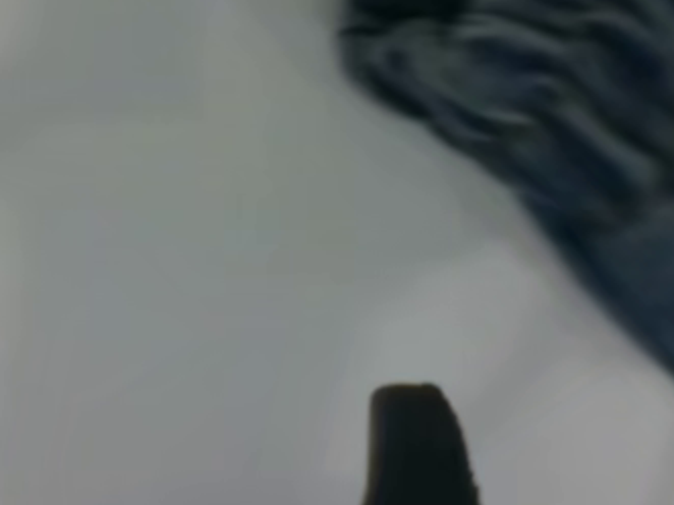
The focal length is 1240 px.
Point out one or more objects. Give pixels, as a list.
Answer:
- waistband (550, 35)

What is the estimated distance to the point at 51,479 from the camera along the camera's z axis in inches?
7.83

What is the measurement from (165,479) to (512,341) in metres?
0.060

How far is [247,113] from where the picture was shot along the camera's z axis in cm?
18.6

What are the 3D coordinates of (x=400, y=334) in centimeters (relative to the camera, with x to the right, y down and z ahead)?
(1.0, 1.3, 20.0)

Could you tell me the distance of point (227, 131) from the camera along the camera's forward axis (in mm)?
186

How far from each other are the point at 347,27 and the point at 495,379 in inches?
2.44

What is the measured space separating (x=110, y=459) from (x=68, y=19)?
7.1 centimetres

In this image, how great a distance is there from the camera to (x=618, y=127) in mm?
196

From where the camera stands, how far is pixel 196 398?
19.9 centimetres

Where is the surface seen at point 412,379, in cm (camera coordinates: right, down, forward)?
(1.2, 2.0, 20.4)

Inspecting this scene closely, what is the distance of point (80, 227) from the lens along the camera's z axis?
0.188m

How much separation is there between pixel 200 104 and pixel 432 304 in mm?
49

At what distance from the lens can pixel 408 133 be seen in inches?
7.54

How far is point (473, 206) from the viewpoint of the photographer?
0.640ft
